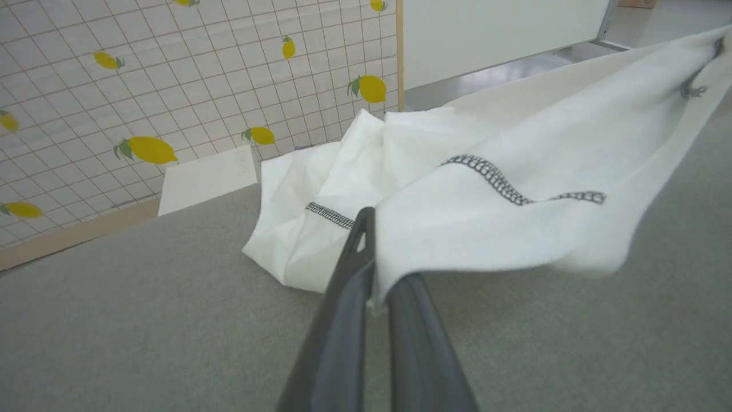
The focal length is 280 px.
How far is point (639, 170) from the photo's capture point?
0.127 metres

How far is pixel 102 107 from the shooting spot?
22.74 inches

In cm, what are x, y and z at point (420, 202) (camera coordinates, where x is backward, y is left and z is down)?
(-10.4, -2.1, 0.2)

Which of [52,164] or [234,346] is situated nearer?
[234,346]

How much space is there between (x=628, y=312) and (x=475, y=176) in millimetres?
149

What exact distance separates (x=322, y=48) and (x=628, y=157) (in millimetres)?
688

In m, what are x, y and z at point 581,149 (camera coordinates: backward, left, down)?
(-0.133, -0.106, -0.023)

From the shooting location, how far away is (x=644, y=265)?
0.599ft

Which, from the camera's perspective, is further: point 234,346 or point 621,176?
point 234,346

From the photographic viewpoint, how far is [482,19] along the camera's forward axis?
987mm

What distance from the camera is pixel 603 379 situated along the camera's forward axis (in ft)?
0.465

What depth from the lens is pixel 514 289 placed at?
0.594ft

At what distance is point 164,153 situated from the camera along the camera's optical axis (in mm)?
692

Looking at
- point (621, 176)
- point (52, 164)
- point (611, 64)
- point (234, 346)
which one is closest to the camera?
point (621, 176)

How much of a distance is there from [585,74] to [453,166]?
0.589 ft

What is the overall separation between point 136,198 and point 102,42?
394 millimetres

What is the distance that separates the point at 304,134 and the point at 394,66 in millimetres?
321

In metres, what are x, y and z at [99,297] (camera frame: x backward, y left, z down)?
(-0.219, 0.218, 0.083)

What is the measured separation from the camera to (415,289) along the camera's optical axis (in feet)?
0.228

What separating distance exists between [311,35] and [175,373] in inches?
27.12

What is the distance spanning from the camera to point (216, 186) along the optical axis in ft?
2.154

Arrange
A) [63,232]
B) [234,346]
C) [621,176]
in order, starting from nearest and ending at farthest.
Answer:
[621,176] → [234,346] → [63,232]

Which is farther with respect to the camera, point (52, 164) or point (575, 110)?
point (52, 164)
